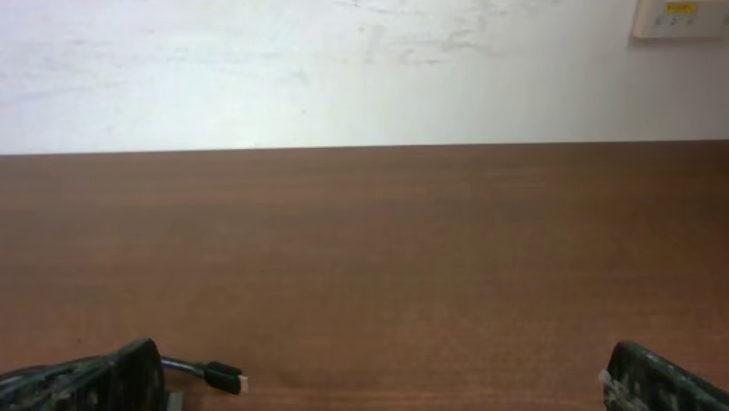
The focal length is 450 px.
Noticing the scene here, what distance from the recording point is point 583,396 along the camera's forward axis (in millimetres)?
274

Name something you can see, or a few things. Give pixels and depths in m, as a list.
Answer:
- white wall (292,42): 0.558 m

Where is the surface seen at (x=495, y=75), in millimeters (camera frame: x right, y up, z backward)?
(169, 166, -572)

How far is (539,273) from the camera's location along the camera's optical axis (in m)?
0.38

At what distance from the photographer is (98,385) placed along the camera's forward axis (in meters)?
0.08

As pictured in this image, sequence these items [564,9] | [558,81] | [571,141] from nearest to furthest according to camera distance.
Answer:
[564,9] → [558,81] → [571,141]

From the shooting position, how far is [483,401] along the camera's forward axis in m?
0.28

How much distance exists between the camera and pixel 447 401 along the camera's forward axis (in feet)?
0.91

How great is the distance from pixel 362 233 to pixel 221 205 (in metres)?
0.17

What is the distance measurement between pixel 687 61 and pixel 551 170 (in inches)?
9.18

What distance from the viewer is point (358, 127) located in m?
0.61

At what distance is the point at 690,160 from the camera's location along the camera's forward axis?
1.812 ft

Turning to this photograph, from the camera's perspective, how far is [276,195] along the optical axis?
0.51 metres

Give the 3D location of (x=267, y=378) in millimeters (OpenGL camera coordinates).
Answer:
(-63, -113, -298)

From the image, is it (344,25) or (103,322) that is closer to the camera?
(103,322)

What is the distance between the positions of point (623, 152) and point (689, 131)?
115mm

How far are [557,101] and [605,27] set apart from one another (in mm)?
102

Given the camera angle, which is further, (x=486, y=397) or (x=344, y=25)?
(x=344, y=25)
